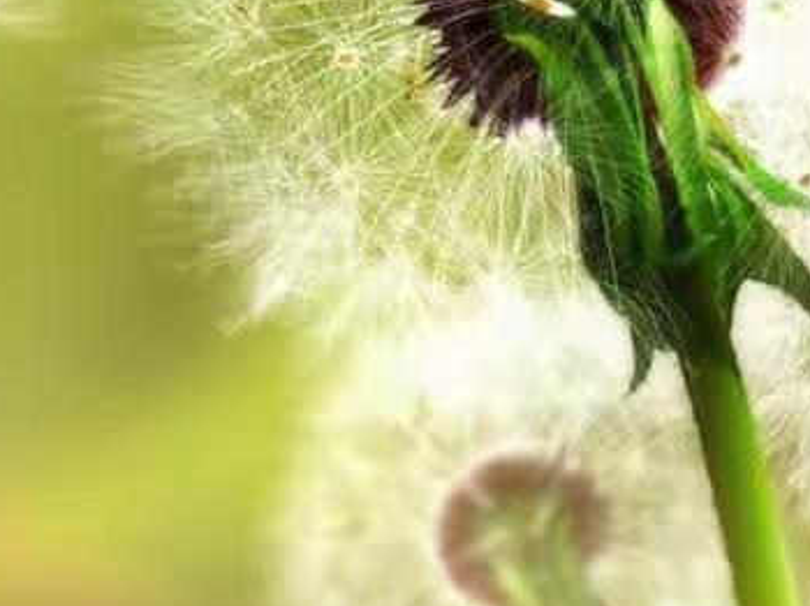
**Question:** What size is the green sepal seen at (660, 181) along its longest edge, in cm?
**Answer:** About 1.8 centimetres

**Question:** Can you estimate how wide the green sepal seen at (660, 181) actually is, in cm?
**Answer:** About 0.9 centimetres

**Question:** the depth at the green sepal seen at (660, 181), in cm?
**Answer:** About 13.7 centimetres

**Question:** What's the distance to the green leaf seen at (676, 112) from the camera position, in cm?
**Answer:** About 13.8 centimetres

